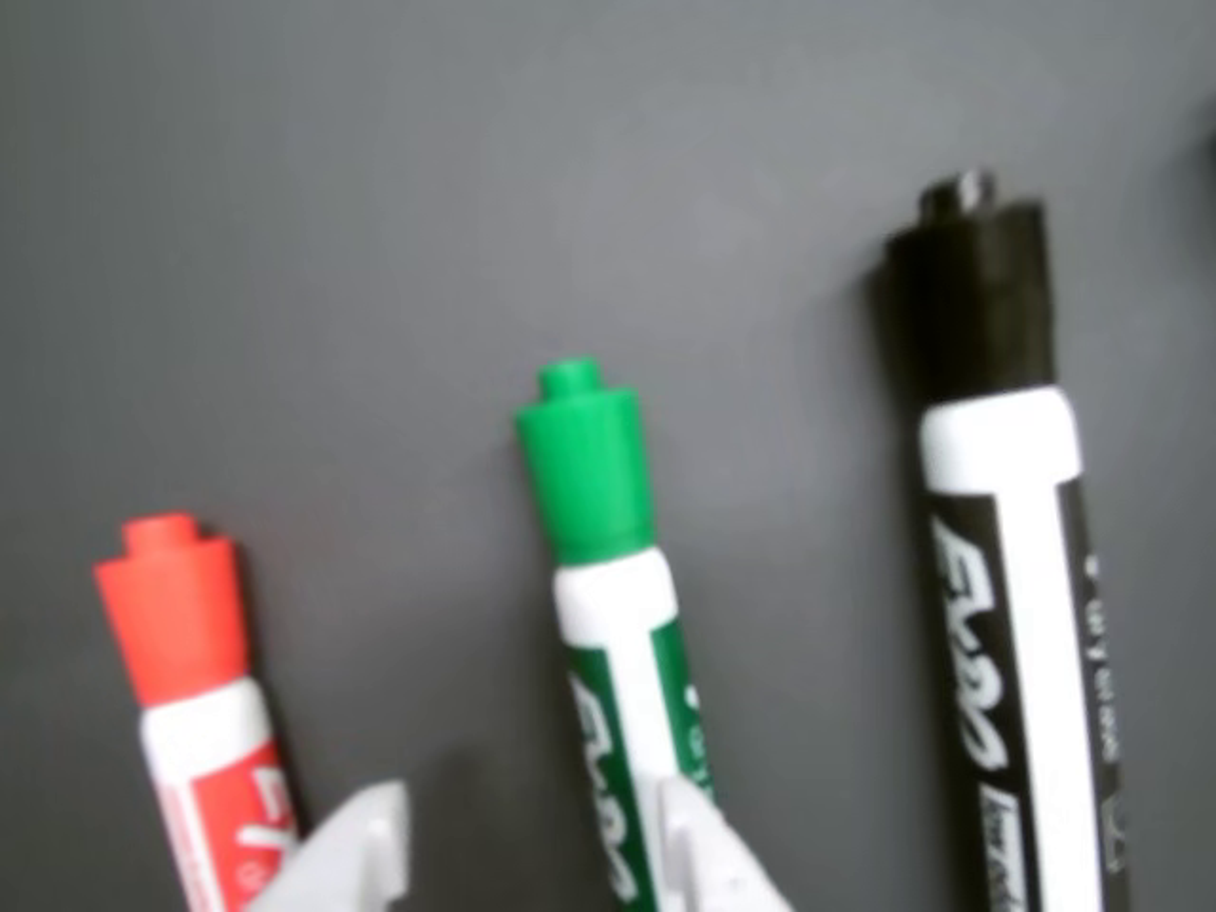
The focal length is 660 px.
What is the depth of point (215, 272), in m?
0.117
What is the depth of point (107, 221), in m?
0.120
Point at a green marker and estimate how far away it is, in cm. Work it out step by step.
Position in the image: (580, 436)
Edge pixels: (566, 647), (676, 625)
Span in the image = √((676 − 566)² + (647 − 625)²) = 112 px
Physical span ≈ 1.5 cm
Depth = focal length × physical span / span in the image = 660 × 1.5 / 112 = 8.8 cm
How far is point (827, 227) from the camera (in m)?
0.101
